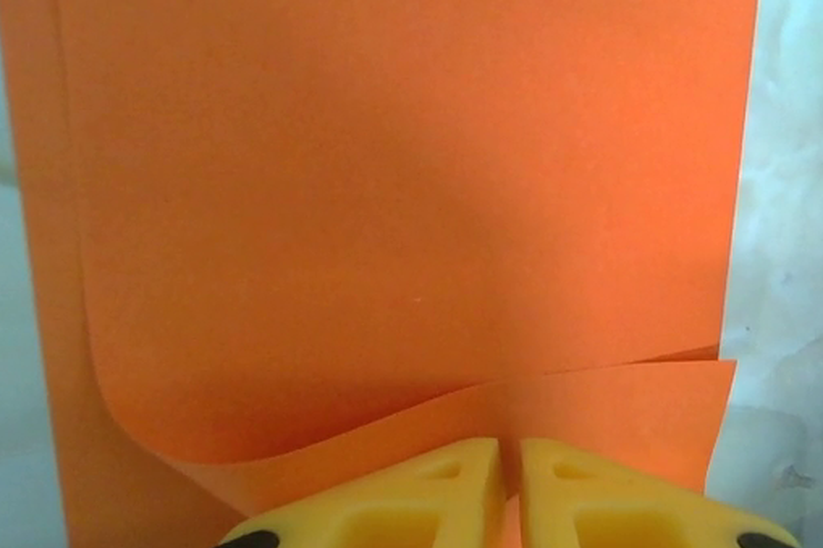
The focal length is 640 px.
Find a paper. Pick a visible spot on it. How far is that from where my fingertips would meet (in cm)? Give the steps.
Where the fingertips would meet: at (507, 467), depth: about 9.4 cm
Paper: at (400, 117), depth: about 7.6 cm
Forward = object depth - fingertip depth = 7.6 - 9.4 = -1.8 cm
Right of the fingertips: about -1.3 cm
Down from the fingertips: about -4.8 cm
Straight-line distance = sqrt(forward^2 + right^2 + down^2) = sqrt((-1.8)^2 + (-1.3)^2 + (-4.8)^2) = 5.3 cm
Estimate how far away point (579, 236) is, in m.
0.09
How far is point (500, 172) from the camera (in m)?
0.08
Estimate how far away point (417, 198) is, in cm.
7.9
